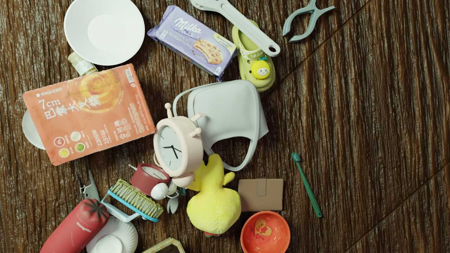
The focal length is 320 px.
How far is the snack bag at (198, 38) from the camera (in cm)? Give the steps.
Opposite edges: (161, 20), (229, 63)
Physical size parallel to the image plane ≈ 19.7 cm
Apparent size = √((229 − 161)² + (63 − 20)²) = 80 px
Distance from the camera = focal length × physical size ÷ apparent size = 320 × 19.7 ÷ 80 = 78.8 cm
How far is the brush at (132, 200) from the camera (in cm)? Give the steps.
Opposite edges: (109, 189), (157, 222)
Physical size parallel to the image plane ≈ 13.7 cm
Apparent size = √((157 − 109)² + (222 − 189)²) = 58 px
Distance from the camera = focal length × physical size ÷ apparent size = 320 × 13.7 ÷ 58 = 75.6 cm
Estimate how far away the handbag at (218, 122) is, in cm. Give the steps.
Opposite edges: (181, 92), (245, 166)
Physical size parallel to the image plane ≈ 24.1 cm
Apparent size = √((245 − 181)² + (166 − 92)²) = 98 px
Distance from the camera = focal length × physical size ÷ apparent size = 320 × 24.1 ÷ 98 = 78.7 cm
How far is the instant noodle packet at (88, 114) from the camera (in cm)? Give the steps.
Opposite edges: (37, 130), (143, 95)
Physical size parallel to the image plane ≈ 24.1 cm
Apparent size = √((143 − 37)² + (130 − 95)²) = 112 px
Distance from the camera = focal length × physical size ÷ apparent size = 320 × 24.1 ÷ 112 = 68.9 cm
